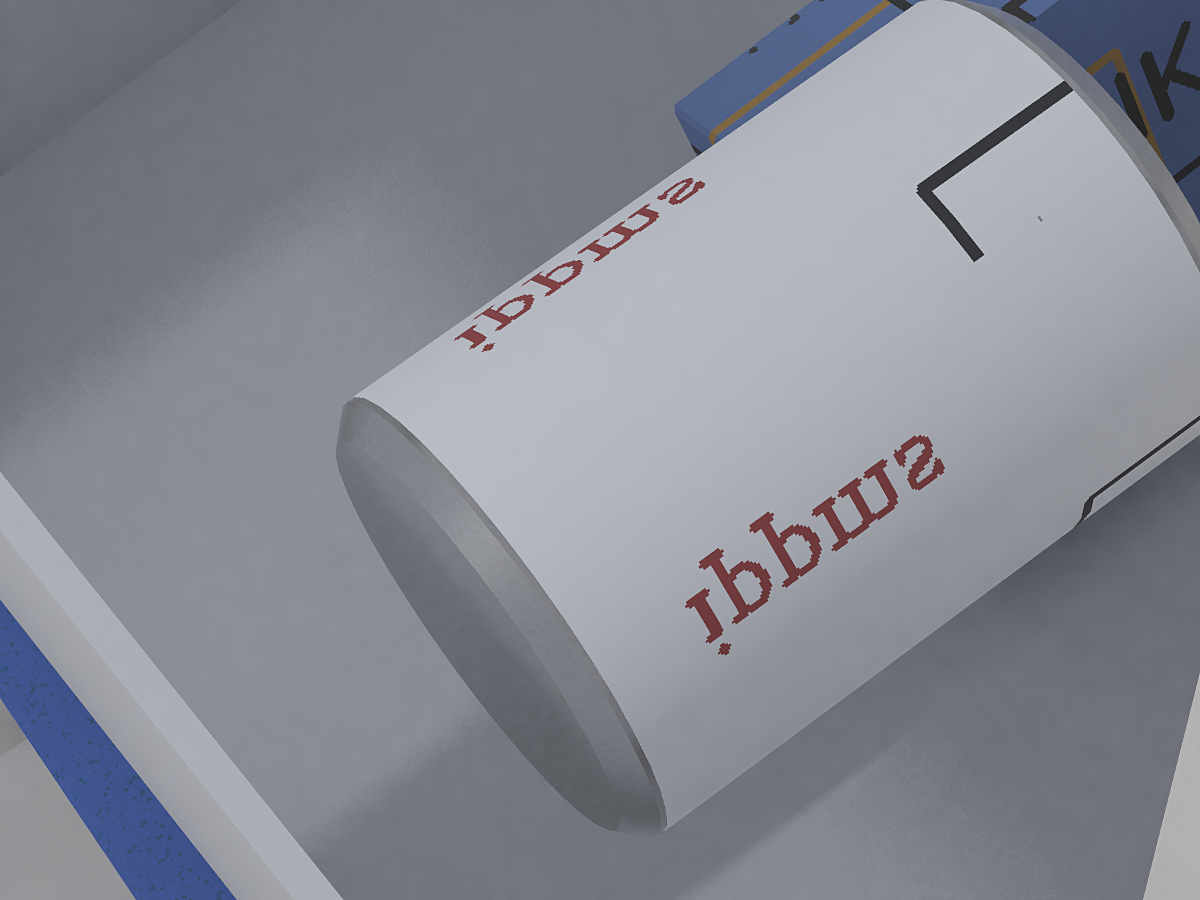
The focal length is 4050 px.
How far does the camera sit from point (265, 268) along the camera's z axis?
722 mm

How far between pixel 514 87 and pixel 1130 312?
0.681 ft

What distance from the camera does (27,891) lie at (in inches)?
66.62

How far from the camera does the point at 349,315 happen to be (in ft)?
2.349

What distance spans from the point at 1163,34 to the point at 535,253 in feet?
0.445

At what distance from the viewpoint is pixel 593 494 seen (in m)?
0.530

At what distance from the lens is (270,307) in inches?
28.28

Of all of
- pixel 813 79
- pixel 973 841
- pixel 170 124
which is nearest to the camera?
pixel 813 79

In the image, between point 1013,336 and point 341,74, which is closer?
point 1013,336

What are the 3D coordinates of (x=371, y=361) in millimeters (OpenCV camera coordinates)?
(-40, -16, 712)

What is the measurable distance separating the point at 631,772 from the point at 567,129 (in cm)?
21.3

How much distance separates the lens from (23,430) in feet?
2.343

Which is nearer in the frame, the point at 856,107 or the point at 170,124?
the point at 856,107

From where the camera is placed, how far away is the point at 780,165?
55.3cm

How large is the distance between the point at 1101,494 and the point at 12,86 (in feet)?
0.789

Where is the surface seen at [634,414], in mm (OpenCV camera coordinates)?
(5, -5, 534)

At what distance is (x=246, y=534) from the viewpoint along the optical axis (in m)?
0.701

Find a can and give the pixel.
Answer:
[788,409]
